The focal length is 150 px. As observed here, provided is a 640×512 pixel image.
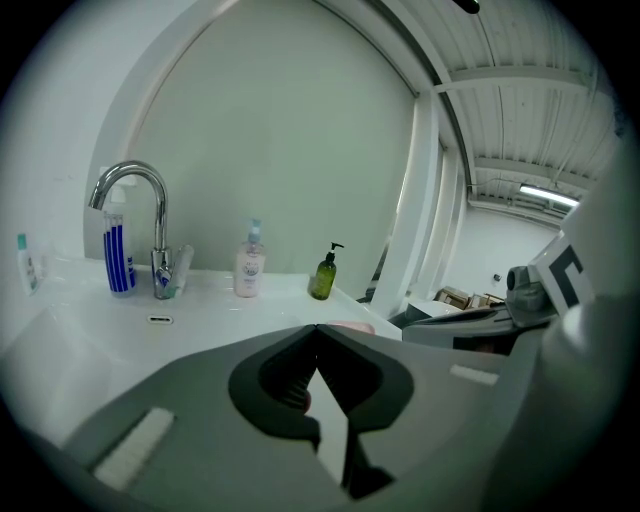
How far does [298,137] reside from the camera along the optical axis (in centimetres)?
54.5

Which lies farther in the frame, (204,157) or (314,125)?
(314,125)

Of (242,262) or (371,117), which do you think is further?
(371,117)

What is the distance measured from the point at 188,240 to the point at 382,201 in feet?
3.699

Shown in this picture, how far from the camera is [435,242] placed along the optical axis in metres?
1.697

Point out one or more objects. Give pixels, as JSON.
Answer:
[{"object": "white ceiling strip lamp", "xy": [545, 193]}]

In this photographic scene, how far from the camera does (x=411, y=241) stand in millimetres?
1062

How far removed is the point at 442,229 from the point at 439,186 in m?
0.598

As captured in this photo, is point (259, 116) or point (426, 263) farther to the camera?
point (426, 263)

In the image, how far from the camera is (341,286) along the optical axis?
39.76 inches

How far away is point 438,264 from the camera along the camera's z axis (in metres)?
1.663

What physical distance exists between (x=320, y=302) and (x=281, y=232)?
0.346 m

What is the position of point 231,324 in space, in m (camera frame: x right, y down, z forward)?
(-0.179, 0.153, 0.279)

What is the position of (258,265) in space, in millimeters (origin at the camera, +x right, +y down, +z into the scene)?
(-135, 31, 343)

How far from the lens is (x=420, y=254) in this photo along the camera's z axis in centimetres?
168.7

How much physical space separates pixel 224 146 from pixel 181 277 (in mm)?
461

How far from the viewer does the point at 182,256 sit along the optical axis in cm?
20.6

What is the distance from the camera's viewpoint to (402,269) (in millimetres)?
1102
